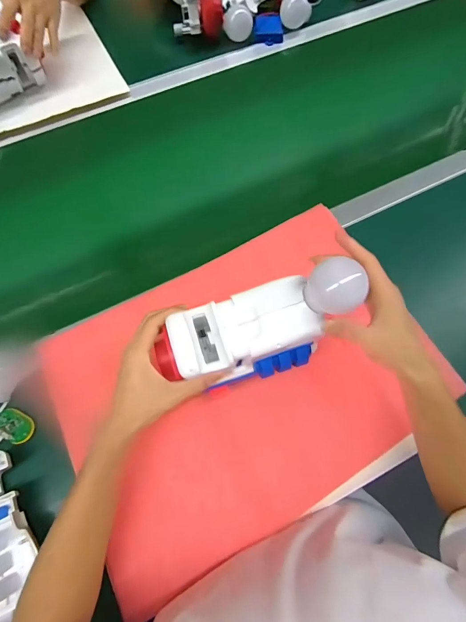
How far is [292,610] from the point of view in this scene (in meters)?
0.255

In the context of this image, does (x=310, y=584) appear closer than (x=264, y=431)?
Yes

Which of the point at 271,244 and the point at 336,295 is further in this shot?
the point at 271,244

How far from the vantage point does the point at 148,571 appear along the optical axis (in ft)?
1.297

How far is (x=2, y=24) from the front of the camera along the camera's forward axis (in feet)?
1.852

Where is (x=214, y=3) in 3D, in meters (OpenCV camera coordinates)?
(-0.035, -0.603, 0.635)

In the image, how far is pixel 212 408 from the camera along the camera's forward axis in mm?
463

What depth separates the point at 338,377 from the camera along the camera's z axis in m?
0.453

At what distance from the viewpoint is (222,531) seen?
423 mm

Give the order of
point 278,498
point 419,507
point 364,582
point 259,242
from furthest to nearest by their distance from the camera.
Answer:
1. point 259,242
2. point 278,498
3. point 419,507
4. point 364,582

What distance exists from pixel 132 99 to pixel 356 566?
82.3 centimetres

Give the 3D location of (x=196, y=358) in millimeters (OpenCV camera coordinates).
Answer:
(-39, 51, 342)

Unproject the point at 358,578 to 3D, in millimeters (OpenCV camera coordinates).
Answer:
(103, 219, 266)

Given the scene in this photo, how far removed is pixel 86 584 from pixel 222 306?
1.022 feet

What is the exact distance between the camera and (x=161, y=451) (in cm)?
44.0

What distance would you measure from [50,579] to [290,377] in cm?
34.5

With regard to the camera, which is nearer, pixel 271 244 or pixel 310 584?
pixel 310 584

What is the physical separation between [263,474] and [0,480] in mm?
350

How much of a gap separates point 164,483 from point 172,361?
19.6cm

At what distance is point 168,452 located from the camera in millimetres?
441

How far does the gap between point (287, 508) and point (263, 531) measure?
4.3 cm

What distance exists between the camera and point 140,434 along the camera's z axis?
43.8 centimetres

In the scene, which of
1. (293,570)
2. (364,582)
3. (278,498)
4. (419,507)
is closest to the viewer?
(364,582)
